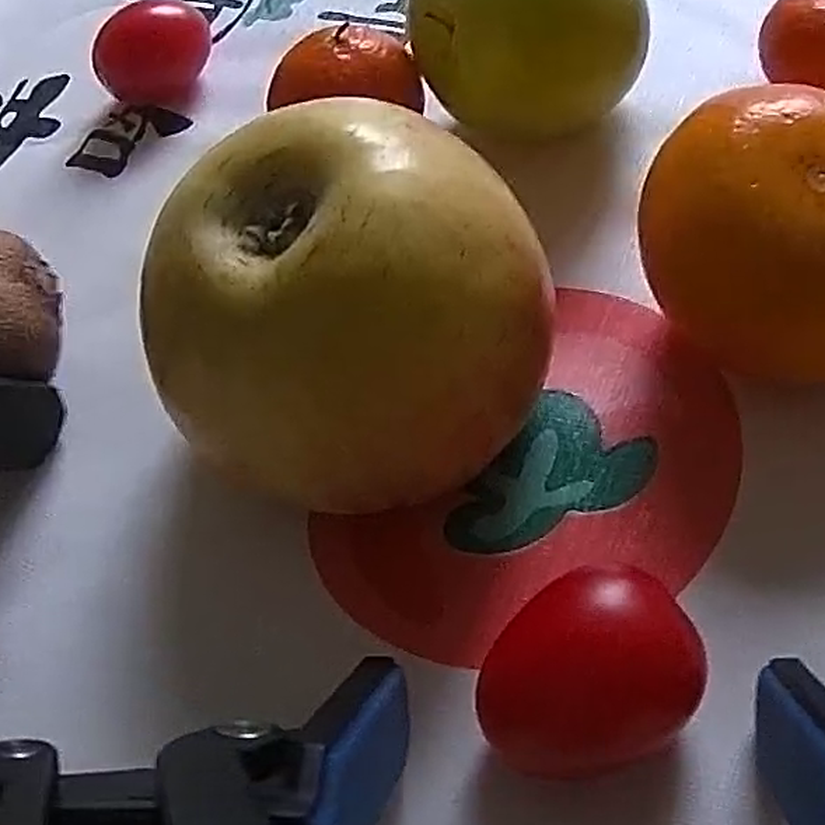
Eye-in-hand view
Question: Going by the photo, to move the green apple to where the big yellow-green pear is, would you go right or left?
Answer: left

Question: Which way in the image, up or down, should the robot move the green apple to put it at the red cherry tomato at [593, 674]?
Answer: down

Question: Moving the red cherry tomato at [593, 674] toward the big yellow-green pear: is that a move to the left or to the right in this view?
Answer: left

Question: Going by the photo, to move the large orange at [793, 233] to where the big yellow-green pear is, would you go right or left?
Answer: left

Question: If the green apple stays put, does the red cherry tomato at [593, 674] need a nudge closer to the camera or farther from the camera to meet it?
Answer: farther

Question: For grasp planning: is the width of the red cherry tomato at [593, 674] more than 0.019 m? Write 1 for yes and 0 for no.
Answer: 1

